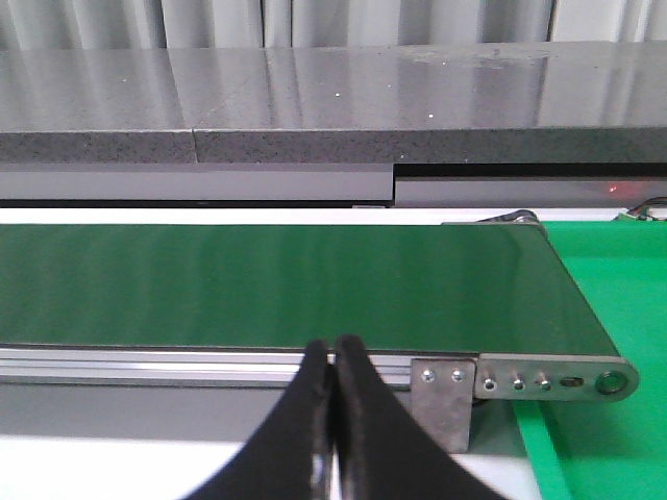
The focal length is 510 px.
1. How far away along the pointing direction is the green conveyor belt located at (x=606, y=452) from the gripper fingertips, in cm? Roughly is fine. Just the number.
14
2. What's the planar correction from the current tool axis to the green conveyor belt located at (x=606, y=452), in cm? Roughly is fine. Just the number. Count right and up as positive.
15, -15
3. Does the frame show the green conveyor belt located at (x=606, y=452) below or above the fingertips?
below
